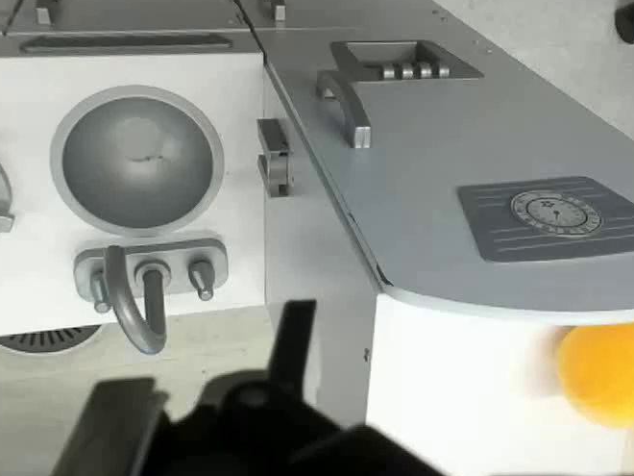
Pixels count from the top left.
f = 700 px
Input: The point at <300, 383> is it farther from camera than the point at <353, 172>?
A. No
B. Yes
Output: A
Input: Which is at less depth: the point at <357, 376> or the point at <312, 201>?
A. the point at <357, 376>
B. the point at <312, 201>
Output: A
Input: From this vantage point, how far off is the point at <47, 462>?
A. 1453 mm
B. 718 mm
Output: A
